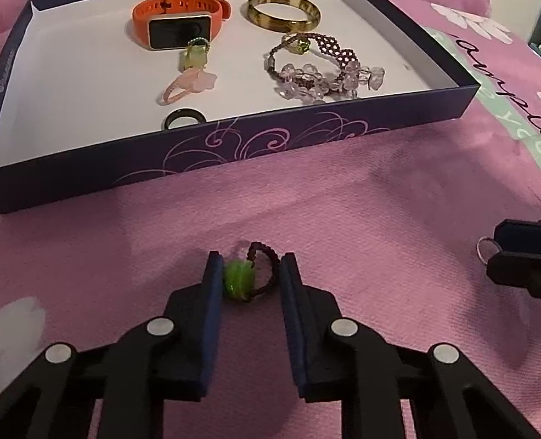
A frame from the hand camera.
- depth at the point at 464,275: 141 mm
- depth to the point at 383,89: 209 mm
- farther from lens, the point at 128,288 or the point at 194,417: the point at 128,288
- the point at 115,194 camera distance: 142 mm
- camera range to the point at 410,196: 163 mm
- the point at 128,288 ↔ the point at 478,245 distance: 165 mm
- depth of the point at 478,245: 152 mm
